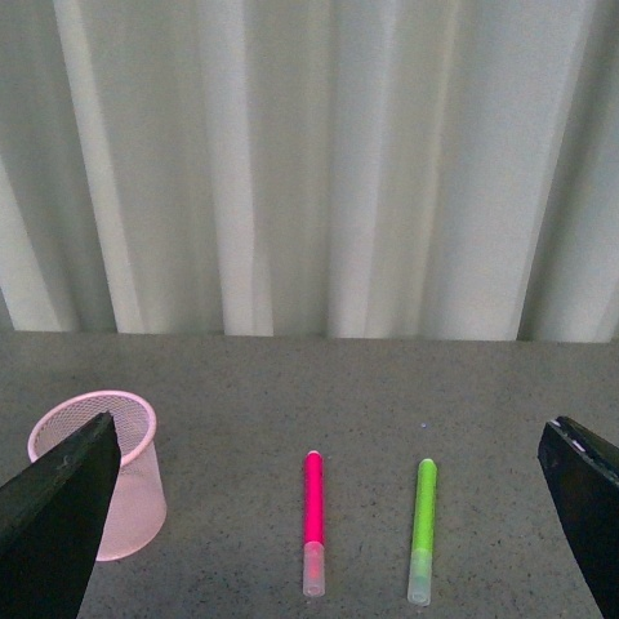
### If someone pokes the left side of the green marker near column 426, row 484 from the camera's perspective, does it slide closer or farther with respect to the pink pen near column 314, row 464?
Farther.

### Printed on a clear overhead transparency and flipped over, which side of the green marker near column 426, row 484 would the pink pen near column 314, row 464 show up on, left or right?
Right.

